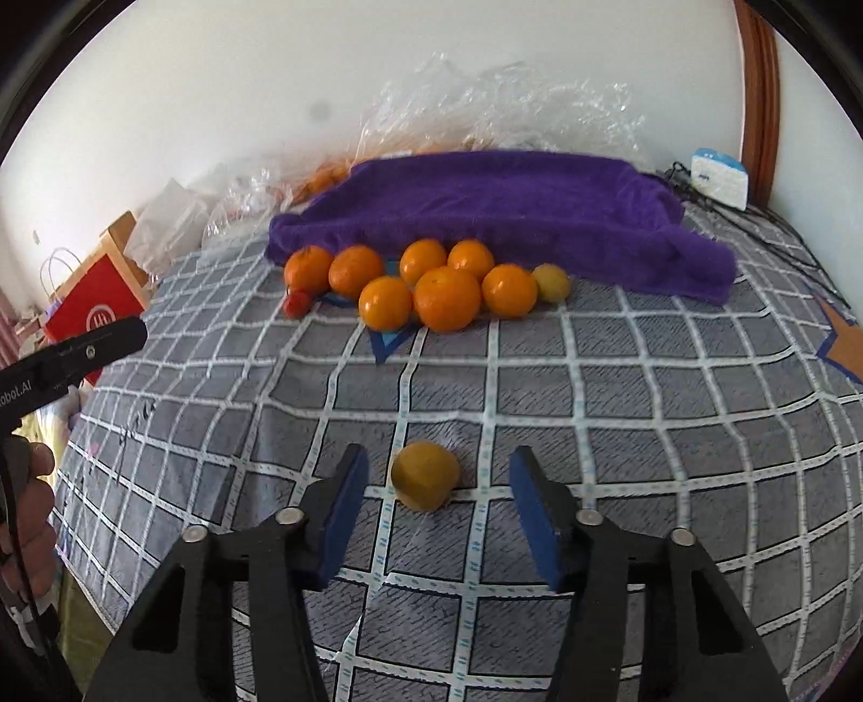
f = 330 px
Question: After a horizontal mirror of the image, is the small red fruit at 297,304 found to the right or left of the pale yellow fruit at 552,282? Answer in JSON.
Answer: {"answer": "right"}

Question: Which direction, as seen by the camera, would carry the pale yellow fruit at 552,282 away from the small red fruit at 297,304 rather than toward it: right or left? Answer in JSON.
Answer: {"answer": "right"}

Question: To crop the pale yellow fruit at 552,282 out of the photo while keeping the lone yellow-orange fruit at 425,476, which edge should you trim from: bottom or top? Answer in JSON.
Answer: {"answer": "top"}

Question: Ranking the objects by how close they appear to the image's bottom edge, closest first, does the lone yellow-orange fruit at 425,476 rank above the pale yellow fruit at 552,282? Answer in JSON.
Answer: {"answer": "yes"}

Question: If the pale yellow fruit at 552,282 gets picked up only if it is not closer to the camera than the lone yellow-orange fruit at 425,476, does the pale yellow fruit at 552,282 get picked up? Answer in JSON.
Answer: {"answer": "yes"}

